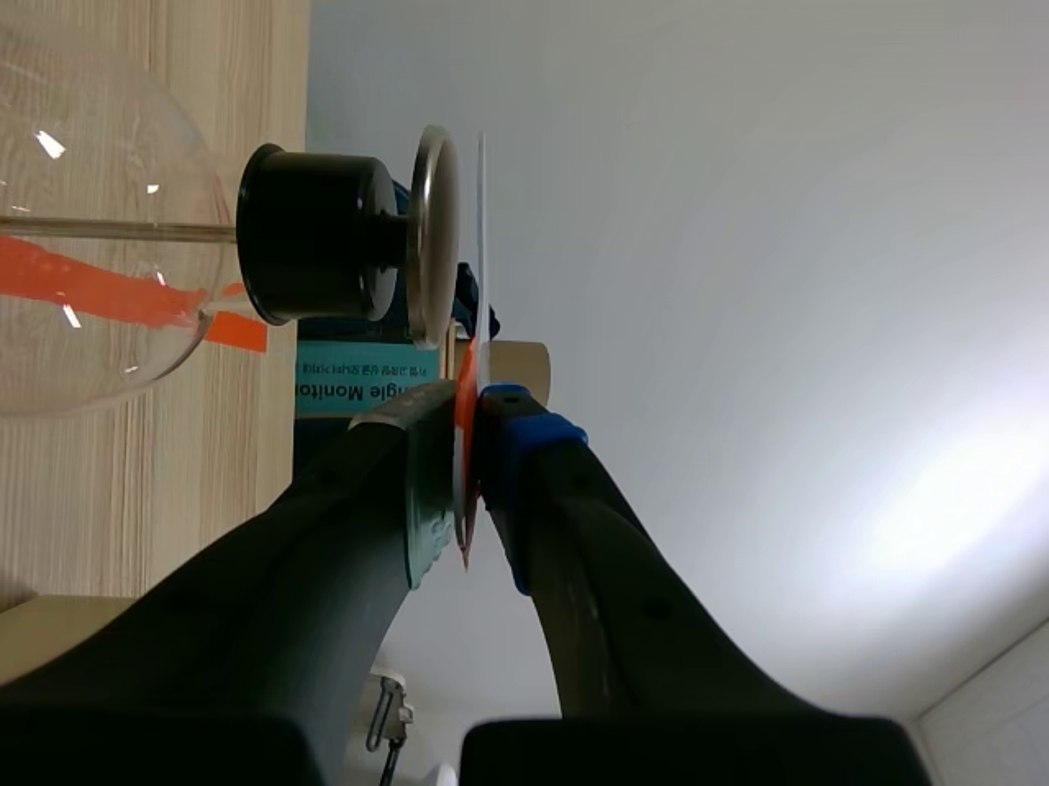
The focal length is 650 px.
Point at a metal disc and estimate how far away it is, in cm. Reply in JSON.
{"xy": [435, 231], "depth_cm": 13.1}
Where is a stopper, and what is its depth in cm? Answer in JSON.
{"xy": [320, 233], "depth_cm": 12.5}
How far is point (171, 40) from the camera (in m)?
0.305
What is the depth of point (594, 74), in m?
0.829
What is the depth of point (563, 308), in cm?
108.6
